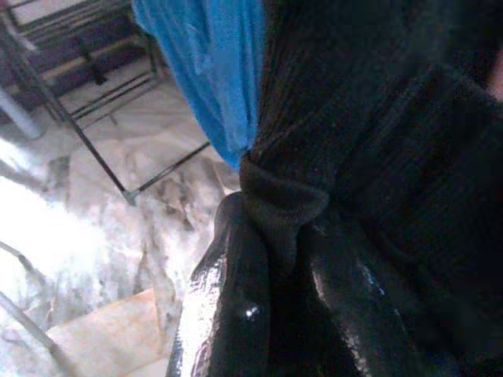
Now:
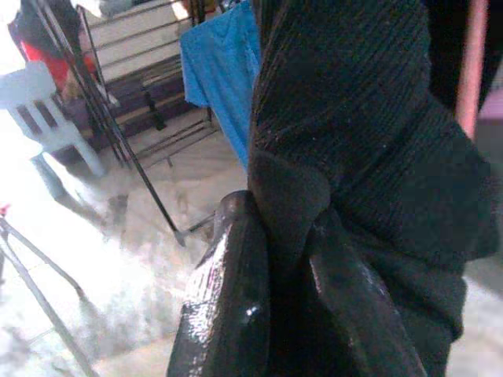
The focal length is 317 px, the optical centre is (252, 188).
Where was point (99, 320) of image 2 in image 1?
[49, 288]
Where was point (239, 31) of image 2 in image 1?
out of view
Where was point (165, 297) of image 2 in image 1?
[119, 258]
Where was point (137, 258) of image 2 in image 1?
[85, 222]
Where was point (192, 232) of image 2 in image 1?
[143, 191]
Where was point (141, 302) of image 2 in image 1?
[93, 266]
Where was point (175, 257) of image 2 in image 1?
[126, 217]
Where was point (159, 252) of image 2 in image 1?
[109, 214]
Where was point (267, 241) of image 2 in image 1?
on the gripper
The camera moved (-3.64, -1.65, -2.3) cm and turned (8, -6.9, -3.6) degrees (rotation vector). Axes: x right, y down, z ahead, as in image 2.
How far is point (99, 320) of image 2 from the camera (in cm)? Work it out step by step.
Match in image 1: (49, 288)
Lens distortion: small
Corrected for the turn = (49, 288) rotated by (-8, 6.9, 3.6) degrees = (84, 318)
Shift in x = 84 - 99 = -15 px
Pixels from centre = 84 - 252 = -168 px
Depth = (focal length × move right - pixels from centre × move ahead) / shift = (317 × (-3.64) - (-168) × (-2.3)) / (-15) = (-1153.88 - 386.4) / (-15) = -1540.28 / (-15) = 102.7 cm
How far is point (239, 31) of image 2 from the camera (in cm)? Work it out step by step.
Match in image 1: out of view, so can't triangulate
Depth by eye ≈ 73.9 cm
